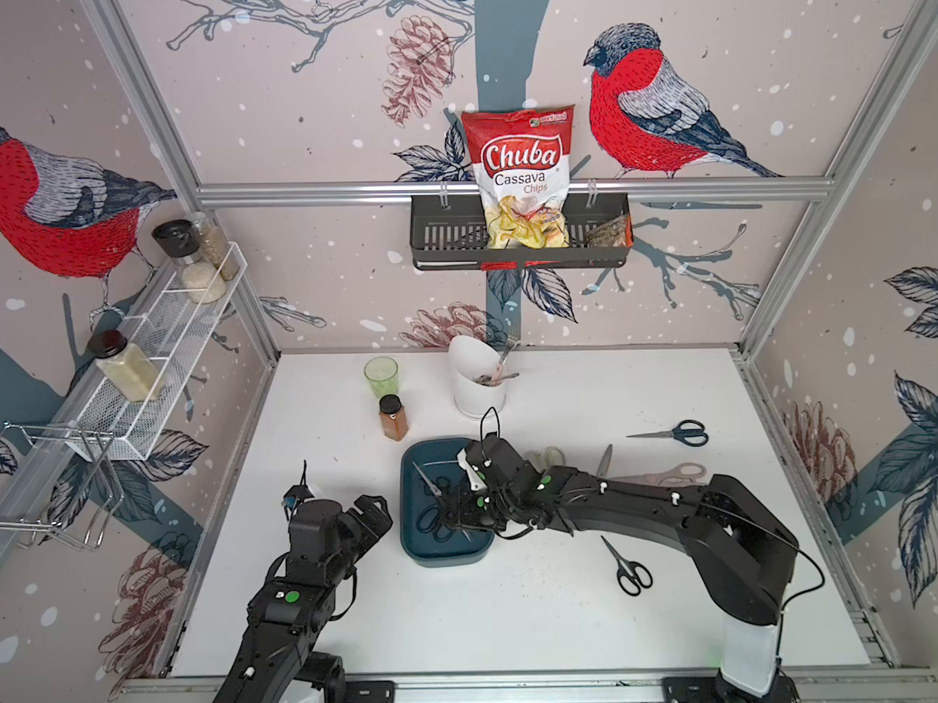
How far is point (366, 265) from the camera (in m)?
1.108
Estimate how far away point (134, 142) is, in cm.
84.5
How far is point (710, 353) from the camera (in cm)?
121.7
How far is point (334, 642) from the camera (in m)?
0.809
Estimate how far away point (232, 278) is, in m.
0.916
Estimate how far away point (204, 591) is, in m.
0.870
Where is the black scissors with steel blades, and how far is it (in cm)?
(605, 462), 102.4 cm
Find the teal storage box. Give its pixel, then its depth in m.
(426, 465), 1.006 m
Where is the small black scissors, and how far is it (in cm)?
(444, 518), 84.6 cm
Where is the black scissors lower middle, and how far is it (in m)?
(445, 521), 0.845 m
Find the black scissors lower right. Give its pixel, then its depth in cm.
(632, 576), 87.0 cm
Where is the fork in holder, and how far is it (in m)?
(498, 377), 1.057 m
